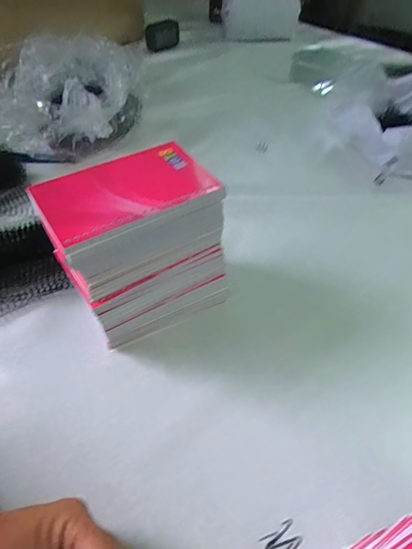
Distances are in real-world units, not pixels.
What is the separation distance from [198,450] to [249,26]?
94.3cm

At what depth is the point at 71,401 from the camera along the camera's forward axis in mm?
320

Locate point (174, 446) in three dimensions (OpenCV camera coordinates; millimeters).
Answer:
(-25, 140, 296)

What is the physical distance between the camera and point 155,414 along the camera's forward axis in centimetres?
31.0

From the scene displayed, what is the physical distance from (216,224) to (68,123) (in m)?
0.308

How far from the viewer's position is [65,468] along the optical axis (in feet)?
0.929

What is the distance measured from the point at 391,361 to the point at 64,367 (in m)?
0.314

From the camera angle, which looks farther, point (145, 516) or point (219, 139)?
point (219, 139)

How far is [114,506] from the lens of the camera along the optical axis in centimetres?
26.8

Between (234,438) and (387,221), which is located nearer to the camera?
(234,438)

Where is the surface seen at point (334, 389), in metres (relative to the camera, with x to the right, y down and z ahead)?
(0.117, 0.104, 0.332)

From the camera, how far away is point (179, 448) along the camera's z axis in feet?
0.969

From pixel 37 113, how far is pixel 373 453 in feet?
1.737

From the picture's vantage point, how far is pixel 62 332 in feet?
1.188

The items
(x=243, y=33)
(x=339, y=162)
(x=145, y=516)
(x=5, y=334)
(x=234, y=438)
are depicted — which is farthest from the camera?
(x=243, y=33)

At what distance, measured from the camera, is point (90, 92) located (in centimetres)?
53.6

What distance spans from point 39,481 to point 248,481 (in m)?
0.160

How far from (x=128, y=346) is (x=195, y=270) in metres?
0.101

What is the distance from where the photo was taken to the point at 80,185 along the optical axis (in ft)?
0.876

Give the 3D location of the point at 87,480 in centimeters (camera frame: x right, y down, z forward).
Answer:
(-9.1, 15.7, 27.8)

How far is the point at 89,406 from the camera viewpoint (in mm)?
317

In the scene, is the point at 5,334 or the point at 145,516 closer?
the point at 145,516

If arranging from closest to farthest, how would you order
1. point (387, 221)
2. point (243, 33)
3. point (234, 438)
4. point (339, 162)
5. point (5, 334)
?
point (234, 438) → point (5, 334) → point (387, 221) → point (339, 162) → point (243, 33)
